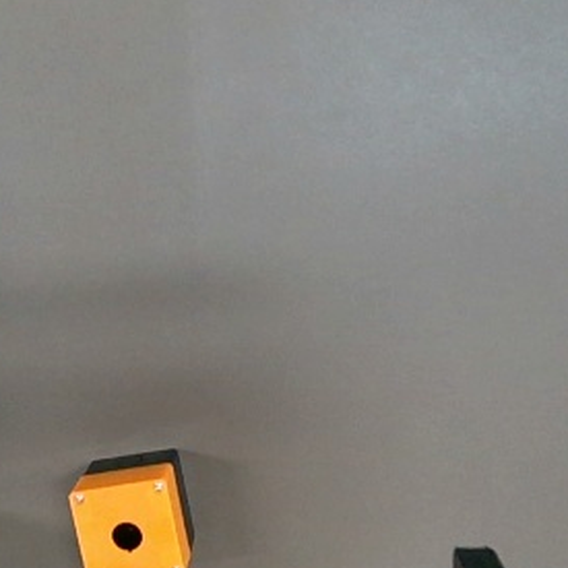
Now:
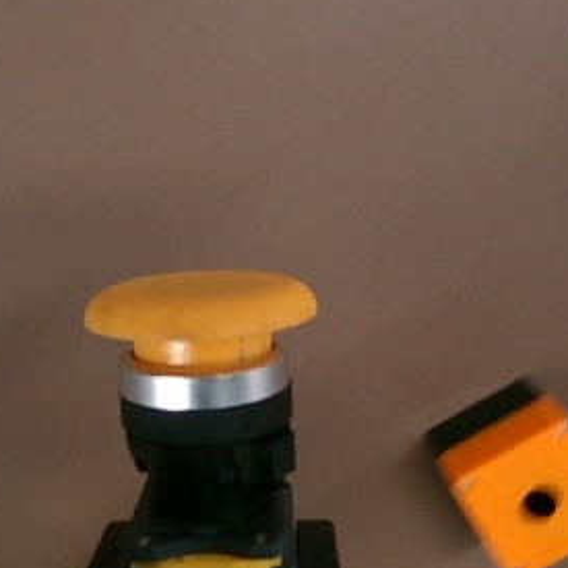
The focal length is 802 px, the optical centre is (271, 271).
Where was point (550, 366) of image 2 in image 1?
[197, 448]
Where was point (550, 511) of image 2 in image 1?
[132, 546]
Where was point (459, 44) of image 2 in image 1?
[199, 190]
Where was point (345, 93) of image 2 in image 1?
[110, 194]
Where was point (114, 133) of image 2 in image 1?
out of view
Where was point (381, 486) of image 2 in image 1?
[44, 490]
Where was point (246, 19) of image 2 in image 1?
[59, 119]
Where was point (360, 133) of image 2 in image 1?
[111, 224]
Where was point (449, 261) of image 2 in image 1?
[146, 339]
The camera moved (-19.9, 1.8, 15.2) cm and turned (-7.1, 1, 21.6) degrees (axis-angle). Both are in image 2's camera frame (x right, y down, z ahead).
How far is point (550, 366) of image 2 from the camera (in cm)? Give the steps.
Same point in image 1: (197, 448)
Lens distortion: small
With the camera's turn undone = (197, 448) rotated by (7.1, -1, -21.6) degrees = (236, 365)
Parallax in x = 236 - 550 = -314 px
Pixels from centre = 236 - 271 = -35 px
Depth = (focal length × move right - pixels from centre × move ahead) / parallax = (802 × (-19.9) - (-35) × 15.2) / (-314) = (-15959.8 - (-532)) / (-314) = -15427.8 / (-314) = 49.1 cm
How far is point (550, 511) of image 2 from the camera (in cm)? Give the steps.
Same point in image 1: (132, 546)
Lens distortion: small
With the camera's turn undone = (132, 546) rotated by (7.1, -1, -21.6) degrees = (212, 474)
Parallax in x = 212 - 550 = -338 px
Pixels from centre = 212 - 271 = -59 px
Depth = (focal length × move right - pixels from centre × move ahead) / parallax = (802 × (-19.9) - (-59) × 15.2) / (-338) = (-15959.8 - (-896.8)) / (-338) = -15063 / (-338) = 44.6 cm
